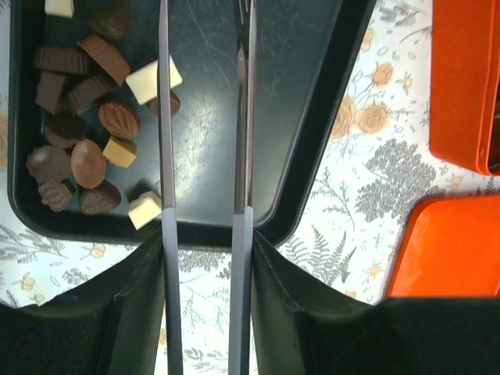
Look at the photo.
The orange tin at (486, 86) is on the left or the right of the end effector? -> Right
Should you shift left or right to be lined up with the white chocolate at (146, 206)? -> Left
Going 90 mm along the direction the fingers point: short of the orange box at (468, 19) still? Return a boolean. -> True
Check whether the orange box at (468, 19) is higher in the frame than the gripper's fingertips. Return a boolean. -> True
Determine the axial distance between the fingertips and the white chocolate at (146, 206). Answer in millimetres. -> 82 mm
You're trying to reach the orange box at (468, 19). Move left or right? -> Right
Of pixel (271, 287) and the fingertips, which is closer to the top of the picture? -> The fingertips
